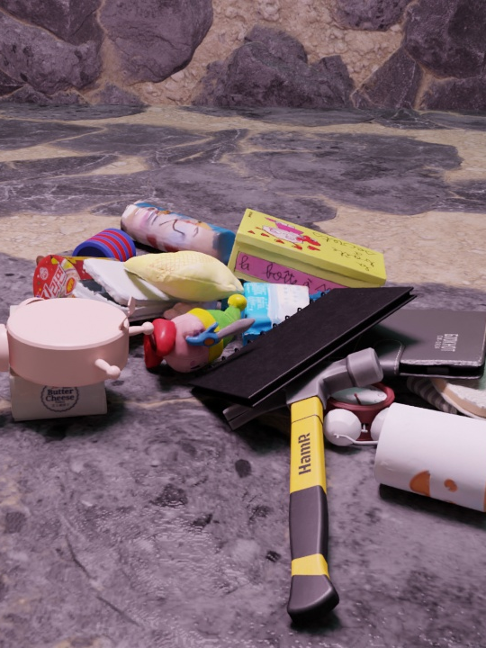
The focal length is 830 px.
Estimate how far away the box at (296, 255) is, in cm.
120.7
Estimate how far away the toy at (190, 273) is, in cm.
111.0
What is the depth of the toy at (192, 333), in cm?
100.0
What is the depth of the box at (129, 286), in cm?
113.3
